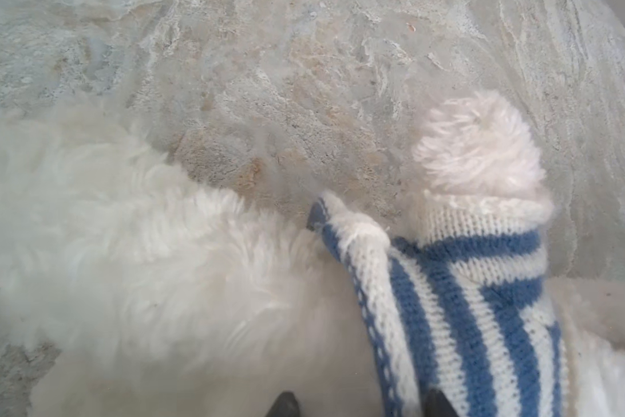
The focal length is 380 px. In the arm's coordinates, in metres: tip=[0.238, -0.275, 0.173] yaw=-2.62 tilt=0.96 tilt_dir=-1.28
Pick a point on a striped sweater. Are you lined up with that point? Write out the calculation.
Striped sweater: at (464, 331)
Going straight down, the gripper lands at: (356, 413)
Error right in the image: about 0.025 m
Error up in the image: about 0.017 m
Image right, in the arm's axes = (cos(yaw), sin(yaw)) = (cos(-2.62), sin(-2.62)) = (-0.867, -0.498)
Image up, in the arm's axes = (-sin(yaw), cos(yaw)) = (0.498, -0.867)
Move = error right * image right + error up * image up = 0.025 * (-0.867, -0.498) + 0.017 * (0.498, -0.867) = (-0.013, -0.027) m
Goal = tip + move = (0.238, -0.275) + (-0.013, -0.027) = (0.225, -0.302) m
Length of the move = sqrt((-0.013)^2 + (-0.027)^2) = 0.030 m
Lined up (within 0.02 m)? 0.030 >= 0.02, so no
